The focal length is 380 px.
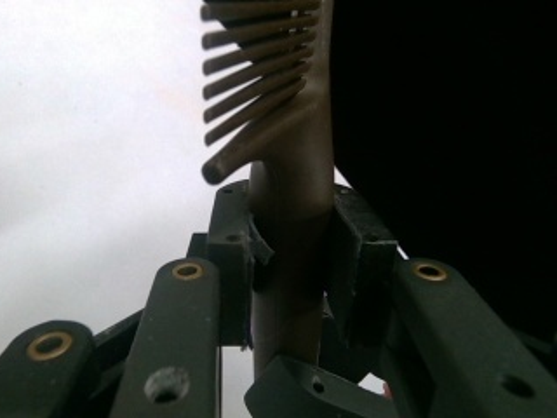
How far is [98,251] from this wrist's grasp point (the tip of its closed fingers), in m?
0.140

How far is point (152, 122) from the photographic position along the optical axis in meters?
0.278

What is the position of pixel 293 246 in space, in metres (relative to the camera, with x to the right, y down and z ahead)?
(0.003, 0.009, 0.091)

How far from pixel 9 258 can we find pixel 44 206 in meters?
0.035

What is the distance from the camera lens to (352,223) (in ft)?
0.279

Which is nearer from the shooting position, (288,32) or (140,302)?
(288,32)

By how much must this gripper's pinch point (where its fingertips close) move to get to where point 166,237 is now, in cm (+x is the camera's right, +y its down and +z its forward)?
(-7.3, 1.7, 12.7)

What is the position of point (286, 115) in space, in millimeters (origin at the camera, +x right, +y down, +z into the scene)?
(1, -20, 80)

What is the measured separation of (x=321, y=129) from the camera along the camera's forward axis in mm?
86

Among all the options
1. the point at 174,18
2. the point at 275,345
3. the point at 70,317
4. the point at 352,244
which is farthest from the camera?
the point at 174,18

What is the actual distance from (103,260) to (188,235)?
6.1cm

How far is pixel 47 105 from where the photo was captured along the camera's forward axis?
22.6cm

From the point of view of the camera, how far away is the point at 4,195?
0.185m

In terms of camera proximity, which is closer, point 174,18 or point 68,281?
point 68,281

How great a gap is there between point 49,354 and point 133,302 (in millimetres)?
161

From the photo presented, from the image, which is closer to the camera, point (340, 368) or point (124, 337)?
point (124, 337)

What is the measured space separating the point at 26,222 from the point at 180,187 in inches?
4.05

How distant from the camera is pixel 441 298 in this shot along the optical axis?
2.72 inches

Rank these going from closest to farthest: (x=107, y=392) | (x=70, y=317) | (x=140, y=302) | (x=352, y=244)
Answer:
1. (x=107, y=392)
2. (x=352, y=244)
3. (x=70, y=317)
4. (x=140, y=302)

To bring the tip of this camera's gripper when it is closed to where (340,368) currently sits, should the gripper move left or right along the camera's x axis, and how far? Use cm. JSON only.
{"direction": "right", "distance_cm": 1.9}

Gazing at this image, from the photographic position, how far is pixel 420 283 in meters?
0.073

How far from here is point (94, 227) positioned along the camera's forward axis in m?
0.210

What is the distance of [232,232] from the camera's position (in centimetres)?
8.2

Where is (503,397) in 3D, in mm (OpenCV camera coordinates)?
(28, 24, 50)

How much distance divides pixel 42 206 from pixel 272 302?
164mm

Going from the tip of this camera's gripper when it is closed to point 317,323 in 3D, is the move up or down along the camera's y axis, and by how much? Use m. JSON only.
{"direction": "down", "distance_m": 0.028}

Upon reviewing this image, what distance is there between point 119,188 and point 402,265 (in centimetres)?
20.1
